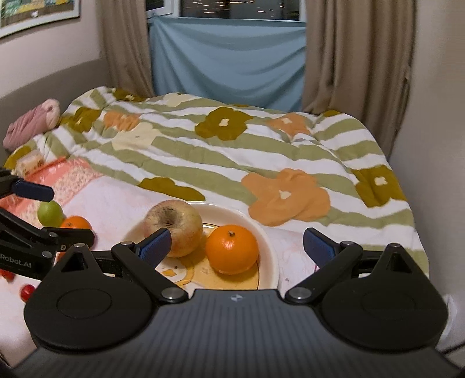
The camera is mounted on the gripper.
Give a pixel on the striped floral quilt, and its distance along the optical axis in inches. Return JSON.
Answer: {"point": [232, 157], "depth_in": 30.9}
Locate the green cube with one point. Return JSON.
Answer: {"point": null}
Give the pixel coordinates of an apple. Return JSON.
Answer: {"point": [174, 227]}
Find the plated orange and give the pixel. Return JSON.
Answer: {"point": [232, 249]}
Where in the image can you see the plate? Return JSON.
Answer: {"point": [269, 256]}
